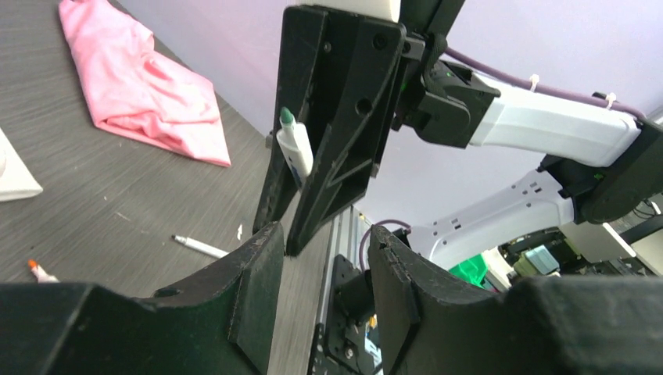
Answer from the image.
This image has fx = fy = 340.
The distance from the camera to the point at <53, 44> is 41.7 cm.
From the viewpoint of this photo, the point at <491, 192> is 74.5 cm away.
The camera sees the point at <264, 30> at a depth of 62.0 cm.
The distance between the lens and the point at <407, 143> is 70.4 cm.
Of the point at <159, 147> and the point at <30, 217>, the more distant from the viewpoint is the point at <159, 147>.
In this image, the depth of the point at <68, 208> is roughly 30.6 cm.
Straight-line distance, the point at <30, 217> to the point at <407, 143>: 60.3 cm.
